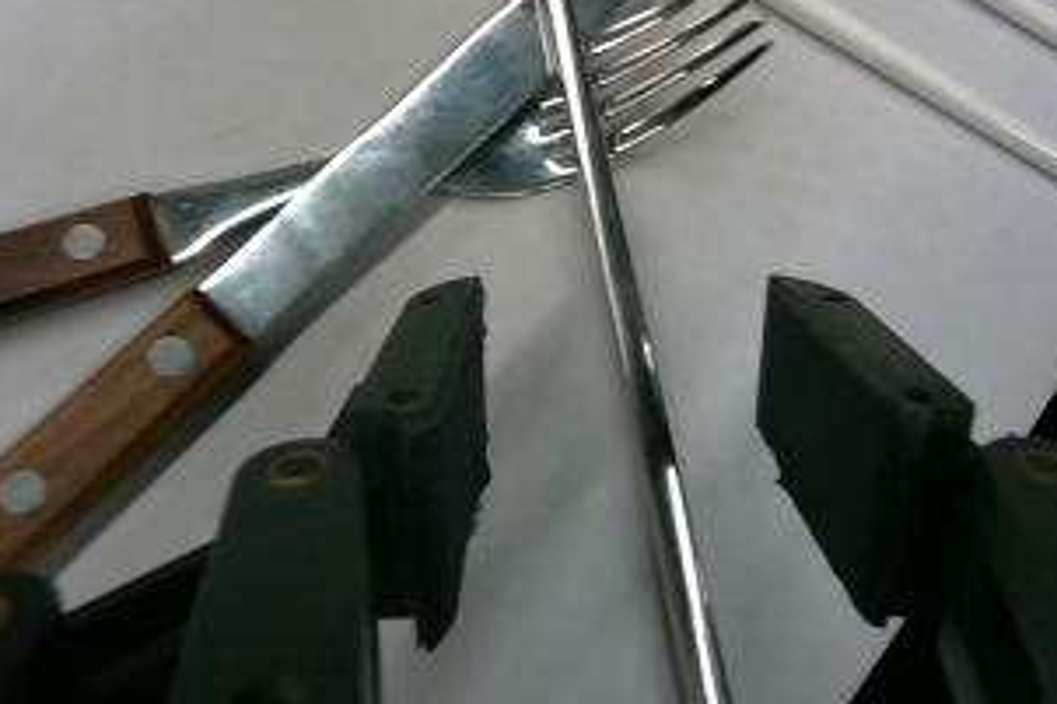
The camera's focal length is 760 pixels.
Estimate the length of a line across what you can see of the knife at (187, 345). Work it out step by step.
Real size ≈ 1.8 cm
Endpoints: (161, 315), (233, 396)
Size in pixels = sqrt((233 - 161)^2 + (396 - 315)^2) = 108 px
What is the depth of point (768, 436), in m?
0.101
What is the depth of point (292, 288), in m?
0.123
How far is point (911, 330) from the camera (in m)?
0.138
